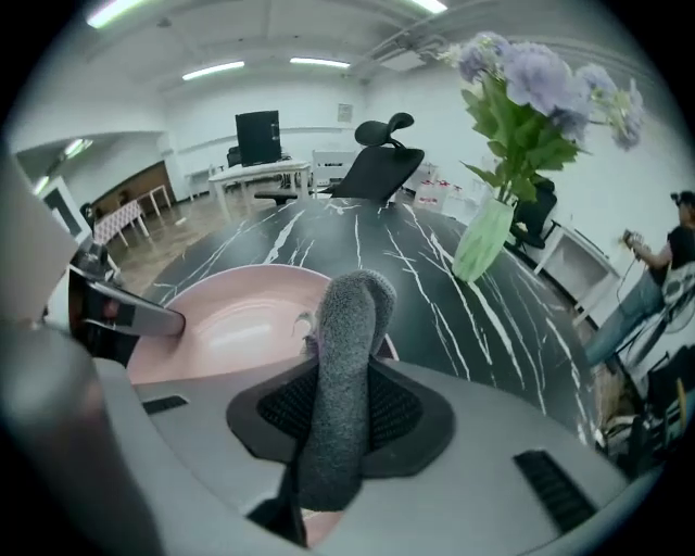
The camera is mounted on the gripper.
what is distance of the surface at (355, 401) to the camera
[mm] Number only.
76
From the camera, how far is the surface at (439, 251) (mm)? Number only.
285
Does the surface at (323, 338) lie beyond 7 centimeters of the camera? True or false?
true
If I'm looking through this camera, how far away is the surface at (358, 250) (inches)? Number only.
10.7
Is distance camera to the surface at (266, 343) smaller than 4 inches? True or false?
false
